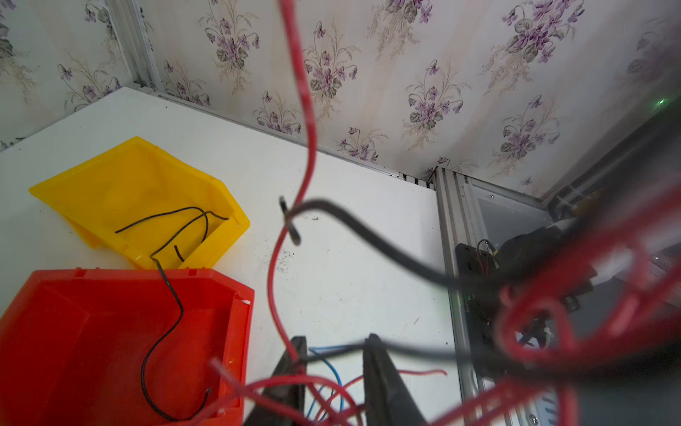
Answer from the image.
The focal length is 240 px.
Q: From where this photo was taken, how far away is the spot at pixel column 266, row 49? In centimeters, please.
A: ~50.3 cm
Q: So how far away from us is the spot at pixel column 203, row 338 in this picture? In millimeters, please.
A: ~265 mm
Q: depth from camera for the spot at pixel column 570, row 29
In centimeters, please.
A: ~40.8 cm
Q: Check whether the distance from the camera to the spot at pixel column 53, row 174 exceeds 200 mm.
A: yep
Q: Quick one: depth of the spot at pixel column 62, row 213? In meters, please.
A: ~0.246 m
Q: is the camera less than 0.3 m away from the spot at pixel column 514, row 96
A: nope
